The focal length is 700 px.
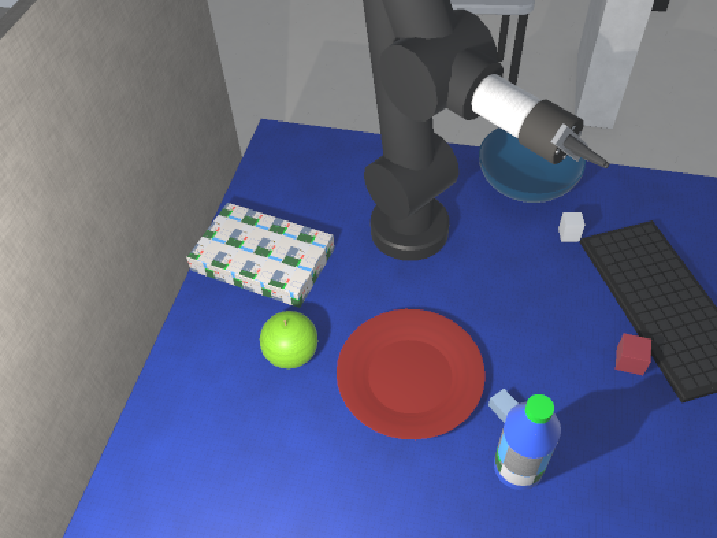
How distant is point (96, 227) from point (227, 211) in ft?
0.80

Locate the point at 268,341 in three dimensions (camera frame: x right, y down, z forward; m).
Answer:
(-0.121, 0.099, 0.957)

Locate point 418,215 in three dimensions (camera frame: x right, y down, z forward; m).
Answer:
(0.092, -0.082, 1.068)

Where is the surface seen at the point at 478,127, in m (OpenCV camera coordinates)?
(0.410, -0.481, 2.374)

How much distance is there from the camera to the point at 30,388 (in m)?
0.86

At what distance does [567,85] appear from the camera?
2.50 metres

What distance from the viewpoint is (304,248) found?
43.07 inches

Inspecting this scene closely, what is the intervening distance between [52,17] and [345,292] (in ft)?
1.77

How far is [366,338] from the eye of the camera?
39.90 inches

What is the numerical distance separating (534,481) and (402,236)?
42.2 cm

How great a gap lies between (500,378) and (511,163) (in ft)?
1.42

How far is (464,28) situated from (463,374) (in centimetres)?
46.0

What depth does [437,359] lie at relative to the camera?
39.31 inches

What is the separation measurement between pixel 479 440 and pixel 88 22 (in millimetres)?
723

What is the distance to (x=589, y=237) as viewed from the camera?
1.11m

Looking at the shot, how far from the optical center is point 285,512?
87.6 centimetres

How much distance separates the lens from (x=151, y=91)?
1039 millimetres

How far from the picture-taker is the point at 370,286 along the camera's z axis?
1087mm
